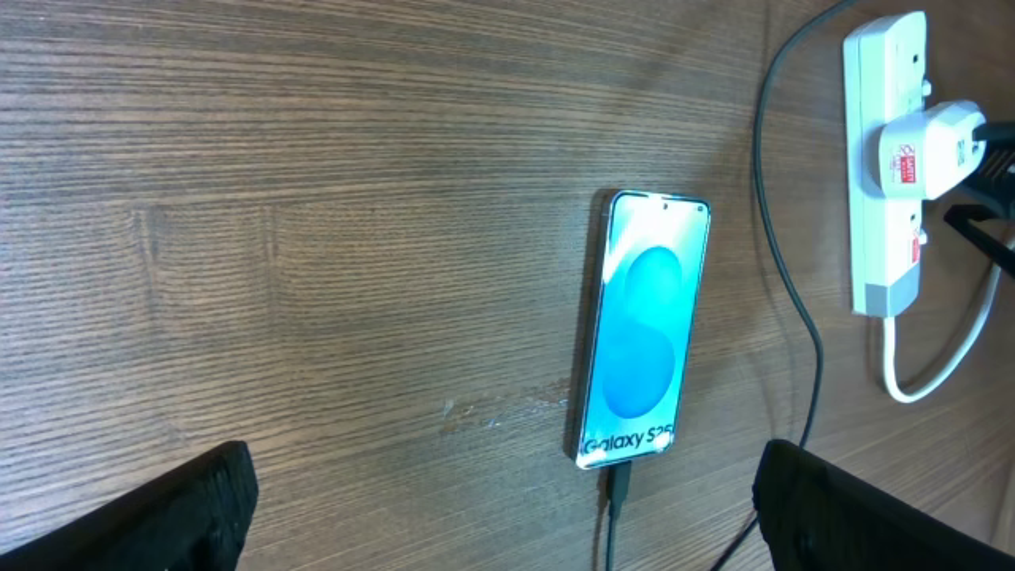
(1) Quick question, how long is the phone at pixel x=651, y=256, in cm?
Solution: 15 centimetres
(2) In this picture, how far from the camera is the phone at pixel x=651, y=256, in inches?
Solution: 10 inches
